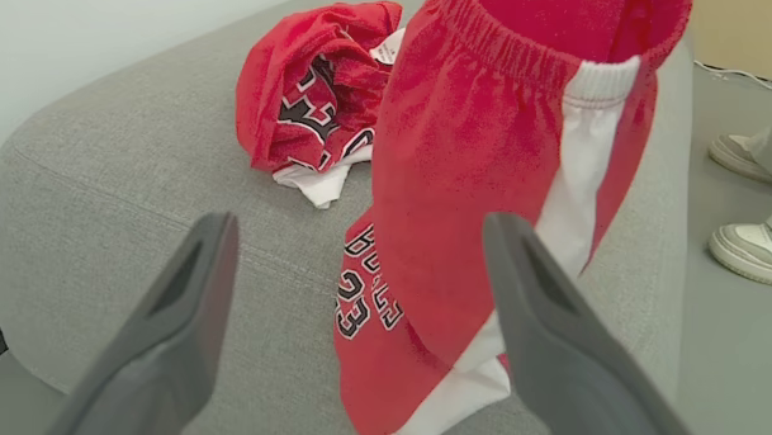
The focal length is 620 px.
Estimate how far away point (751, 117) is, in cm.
137.5
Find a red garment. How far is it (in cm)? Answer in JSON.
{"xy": [315, 76], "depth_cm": 38.5}
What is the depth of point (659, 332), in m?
0.375
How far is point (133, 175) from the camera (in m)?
0.434
